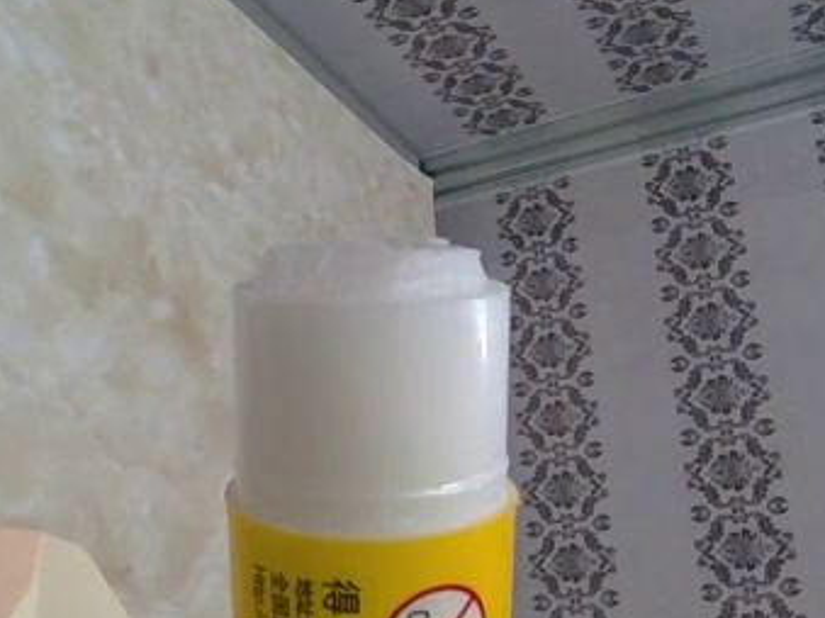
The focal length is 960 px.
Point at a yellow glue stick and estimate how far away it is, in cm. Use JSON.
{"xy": [371, 497], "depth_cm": 7.2}
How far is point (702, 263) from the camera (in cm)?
77.5
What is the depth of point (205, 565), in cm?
46.9
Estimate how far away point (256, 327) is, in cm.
7.5
